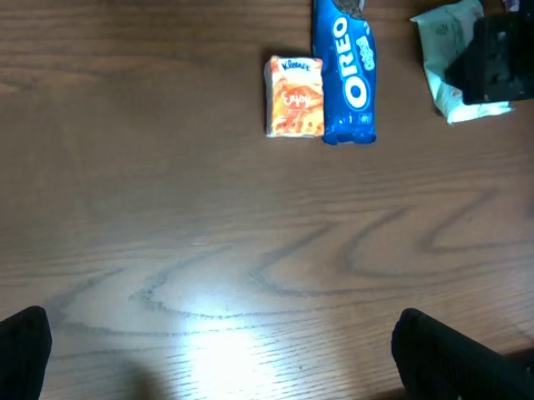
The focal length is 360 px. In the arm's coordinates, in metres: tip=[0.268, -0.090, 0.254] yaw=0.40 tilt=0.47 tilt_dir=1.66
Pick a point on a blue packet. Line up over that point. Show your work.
Blue packet: at (344, 43)
Going straight down, the gripper lands at: (177, 231)
Gap right in the image ≈ 0.153 m
Gap up in the image ≈ 0.180 m
Image right, in the arm's axes = (cos(yaw), sin(yaw)) = (cos(0.40), sin(0.40)) = (0.921, 0.389)
Image up, in the arm's axes = (-sin(yaw), cos(yaw)) = (-0.389, 0.921)
Move = gap right × image right + gap up × image up = 0.153 × (0.921, 0.389) + 0.180 × (-0.389, 0.921) = (0.071, 0.225) m
Goal = tip + move = (0.268, -0.090) + (0.071, 0.225) = (0.339, 0.135) m
Length of the move = √(0.071² + 0.225²) = 0.236 m
Lined up already (within 0.02 m)? 0.236 ≥ 0.02, so no
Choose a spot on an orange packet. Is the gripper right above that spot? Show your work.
Orange packet: at (292, 73)
Going straight down, the gripper lands at: (177, 231)
Gap right in the image ≈ 0.103 m
Gap up in the image ≈ 0.150 m
Image right, in the arm's axes = (cos(yaw), sin(yaw)) = (cos(0.40), sin(0.40)) = (0.921, 0.389)
Image up, in the arm's axes = (-sin(yaw), cos(yaw)) = (-0.389, 0.921)
Move = gap right × image right + gap up × image up = 0.103 × (0.921, 0.389) + 0.150 × (-0.389, 0.921) = (0.037, 0.178) m
Goal = tip + move = (0.268, -0.090) + (0.037, 0.178) = (0.305, 0.088) m
Length of the move = √(0.037² + 0.178²) = 0.182 m
Lined up (within 0.02 m)? 0.182 ≥ 0.02, so no
